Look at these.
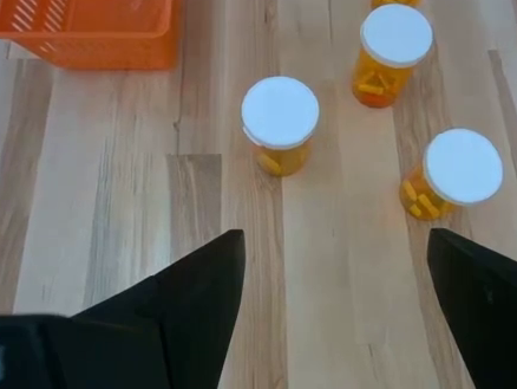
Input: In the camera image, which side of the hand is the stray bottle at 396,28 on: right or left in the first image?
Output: Right.
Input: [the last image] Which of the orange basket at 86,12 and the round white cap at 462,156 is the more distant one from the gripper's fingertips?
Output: The orange basket.
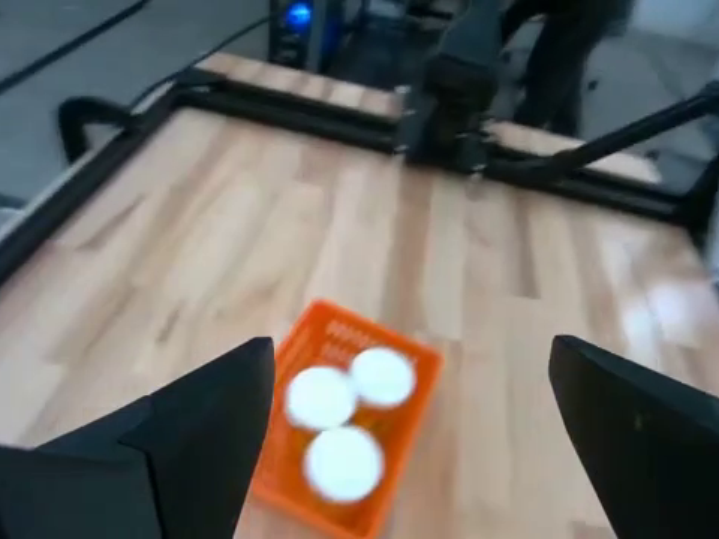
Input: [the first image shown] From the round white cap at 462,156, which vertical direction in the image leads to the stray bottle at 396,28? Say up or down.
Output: Up.
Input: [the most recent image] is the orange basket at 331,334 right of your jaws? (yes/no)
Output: No.
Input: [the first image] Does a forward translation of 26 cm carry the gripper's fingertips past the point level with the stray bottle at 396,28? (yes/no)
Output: Yes.
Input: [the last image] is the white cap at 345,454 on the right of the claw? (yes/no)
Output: No.
